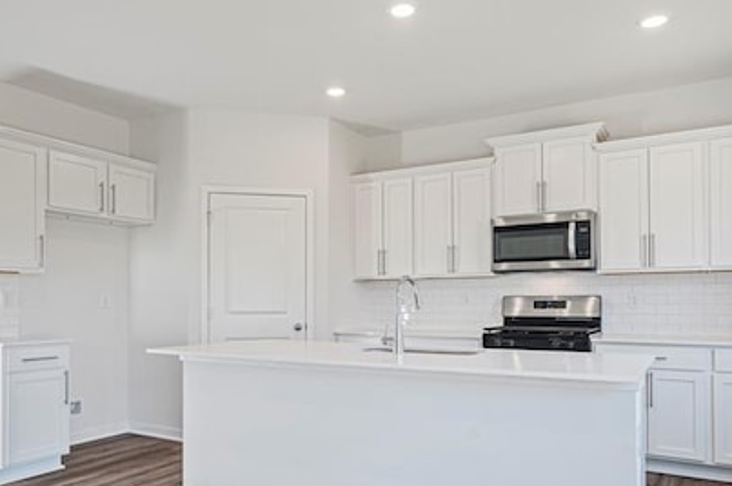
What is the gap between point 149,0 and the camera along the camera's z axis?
3371mm

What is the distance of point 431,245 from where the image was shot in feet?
17.9

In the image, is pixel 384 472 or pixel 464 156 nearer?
pixel 384 472

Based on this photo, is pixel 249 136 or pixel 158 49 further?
pixel 249 136

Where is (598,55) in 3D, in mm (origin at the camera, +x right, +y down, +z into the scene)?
(1476, -1188, 4226)

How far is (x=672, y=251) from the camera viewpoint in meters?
4.55

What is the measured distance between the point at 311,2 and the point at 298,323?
2.72 metres

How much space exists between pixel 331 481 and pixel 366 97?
3.05m

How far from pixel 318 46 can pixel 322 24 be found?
308 millimetres

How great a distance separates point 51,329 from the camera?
480 centimetres

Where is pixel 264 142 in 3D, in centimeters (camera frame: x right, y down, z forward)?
(-88, -85, 540)

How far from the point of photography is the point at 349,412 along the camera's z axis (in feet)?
9.82

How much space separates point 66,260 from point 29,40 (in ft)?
5.94

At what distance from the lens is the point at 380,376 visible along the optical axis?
2916 millimetres

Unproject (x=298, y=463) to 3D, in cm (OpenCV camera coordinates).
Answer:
(-35, 114, 312)

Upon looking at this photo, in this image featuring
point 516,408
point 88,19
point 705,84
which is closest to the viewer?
point 516,408

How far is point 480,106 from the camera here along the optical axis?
5.27 meters

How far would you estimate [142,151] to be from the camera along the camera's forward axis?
5.48 metres

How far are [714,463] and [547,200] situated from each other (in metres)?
2.14

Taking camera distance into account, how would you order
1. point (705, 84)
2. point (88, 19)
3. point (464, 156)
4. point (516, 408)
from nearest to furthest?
point (516, 408) → point (88, 19) → point (705, 84) → point (464, 156)

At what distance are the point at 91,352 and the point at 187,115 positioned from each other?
84.9 inches

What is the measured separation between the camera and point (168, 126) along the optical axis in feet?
17.6

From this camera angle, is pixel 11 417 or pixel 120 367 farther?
pixel 120 367
